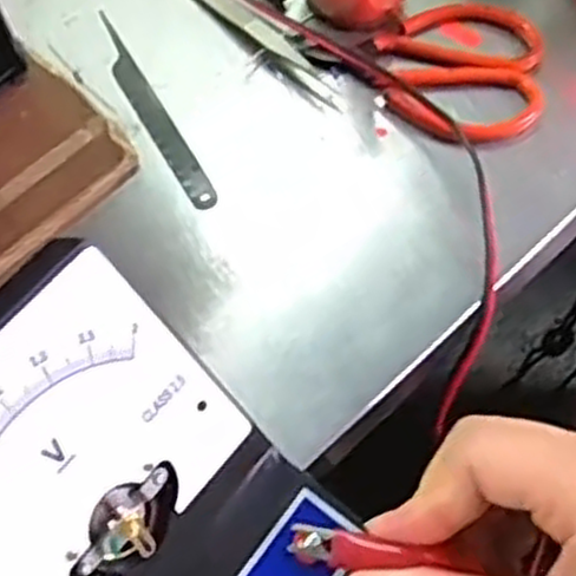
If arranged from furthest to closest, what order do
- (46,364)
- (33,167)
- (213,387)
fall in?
1. (33,167)
2. (213,387)
3. (46,364)

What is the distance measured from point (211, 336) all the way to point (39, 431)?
10.0cm

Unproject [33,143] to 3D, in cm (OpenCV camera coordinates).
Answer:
(-10.7, -6.1, 36.3)

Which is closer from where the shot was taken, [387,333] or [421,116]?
[387,333]

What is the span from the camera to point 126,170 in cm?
35.7

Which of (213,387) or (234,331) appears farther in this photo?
(234,331)

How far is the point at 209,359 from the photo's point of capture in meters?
0.321

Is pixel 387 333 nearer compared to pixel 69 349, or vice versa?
pixel 69 349

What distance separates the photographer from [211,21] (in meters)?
0.404

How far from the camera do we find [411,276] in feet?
1.107

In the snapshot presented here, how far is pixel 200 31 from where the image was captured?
40.2 centimetres

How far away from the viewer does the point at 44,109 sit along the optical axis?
0.371 meters

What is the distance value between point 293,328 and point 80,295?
0.106 metres

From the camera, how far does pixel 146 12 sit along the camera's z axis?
0.410 metres

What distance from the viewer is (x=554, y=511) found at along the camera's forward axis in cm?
23.7

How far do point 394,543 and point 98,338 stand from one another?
0.106 metres

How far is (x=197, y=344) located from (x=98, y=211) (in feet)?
0.232

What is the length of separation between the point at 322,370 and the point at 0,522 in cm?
12.7

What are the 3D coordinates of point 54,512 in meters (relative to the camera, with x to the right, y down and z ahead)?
(-0.063, 0.060, 0.239)

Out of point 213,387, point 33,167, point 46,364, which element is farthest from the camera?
point 33,167

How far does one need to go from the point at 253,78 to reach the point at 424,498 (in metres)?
0.213

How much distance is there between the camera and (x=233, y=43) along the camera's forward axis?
399 mm

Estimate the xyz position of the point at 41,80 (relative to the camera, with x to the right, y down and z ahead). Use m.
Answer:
(-0.108, -0.091, 0.377)
